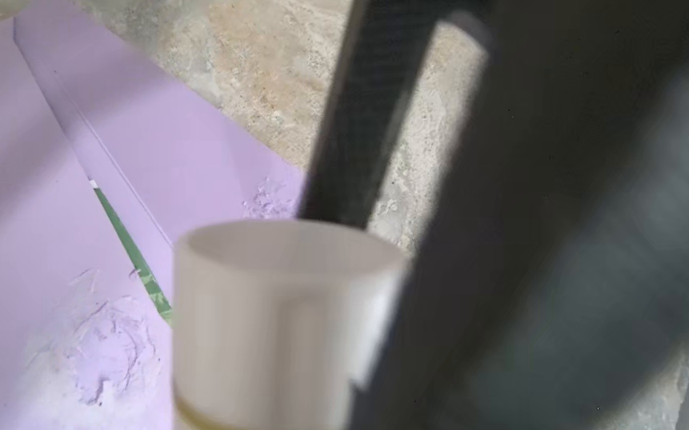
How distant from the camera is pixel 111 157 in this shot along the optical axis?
7.22 inches

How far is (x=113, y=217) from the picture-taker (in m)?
0.18

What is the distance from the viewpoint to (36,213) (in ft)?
0.55

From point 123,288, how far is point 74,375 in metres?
0.03

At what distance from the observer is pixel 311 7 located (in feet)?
0.80

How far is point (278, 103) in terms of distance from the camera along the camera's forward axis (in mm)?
227

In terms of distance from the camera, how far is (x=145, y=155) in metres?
0.19

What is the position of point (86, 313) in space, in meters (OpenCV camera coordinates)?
(-0.089, 0.032, 0.170)

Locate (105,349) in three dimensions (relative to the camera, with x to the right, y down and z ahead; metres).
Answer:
(-0.083, 0.043, 0.171)

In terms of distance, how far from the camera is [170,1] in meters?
0.21

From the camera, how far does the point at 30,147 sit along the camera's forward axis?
16.9 cm

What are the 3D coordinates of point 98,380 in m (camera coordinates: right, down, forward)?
(-0.084, 0.053, 0.169)

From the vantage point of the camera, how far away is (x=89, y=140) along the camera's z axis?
0.18 meters
